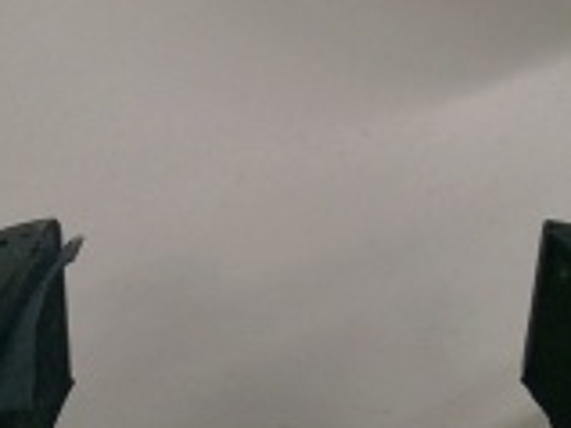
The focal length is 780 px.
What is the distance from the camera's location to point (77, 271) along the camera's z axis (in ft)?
0.502

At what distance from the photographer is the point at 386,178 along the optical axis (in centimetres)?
17.1

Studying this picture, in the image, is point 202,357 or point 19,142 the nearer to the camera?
point 202,357

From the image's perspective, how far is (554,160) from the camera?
0.577ft

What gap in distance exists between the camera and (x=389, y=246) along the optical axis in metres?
0.162

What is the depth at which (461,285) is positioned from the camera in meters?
0.158

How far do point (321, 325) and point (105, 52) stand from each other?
0.085 m

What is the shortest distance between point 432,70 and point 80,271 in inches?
3.71

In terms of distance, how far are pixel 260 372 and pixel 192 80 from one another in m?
0.072

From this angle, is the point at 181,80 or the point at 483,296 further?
the point at 181,80

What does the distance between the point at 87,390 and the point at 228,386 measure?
0.026 meters

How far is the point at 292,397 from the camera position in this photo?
143 mm

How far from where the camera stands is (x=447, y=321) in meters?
0.154

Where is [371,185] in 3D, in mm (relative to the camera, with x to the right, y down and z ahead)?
(18, -6, 169)

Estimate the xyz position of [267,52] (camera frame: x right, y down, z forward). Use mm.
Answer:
(-5, -38, 187)

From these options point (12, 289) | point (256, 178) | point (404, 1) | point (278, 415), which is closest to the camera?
point (12, 289)

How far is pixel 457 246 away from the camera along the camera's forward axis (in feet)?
0.534

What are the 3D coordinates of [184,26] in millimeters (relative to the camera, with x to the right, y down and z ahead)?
(-25, -46, 190)

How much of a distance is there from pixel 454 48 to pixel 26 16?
105 millimetres

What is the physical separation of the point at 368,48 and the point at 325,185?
0.041m

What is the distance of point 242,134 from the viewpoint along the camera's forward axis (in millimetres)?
174

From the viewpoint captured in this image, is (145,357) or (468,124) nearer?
(145,357)

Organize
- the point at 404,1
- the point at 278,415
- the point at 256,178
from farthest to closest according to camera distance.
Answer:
1. the point at 404,1
2. the point at 256,178
3. the point at 278,415
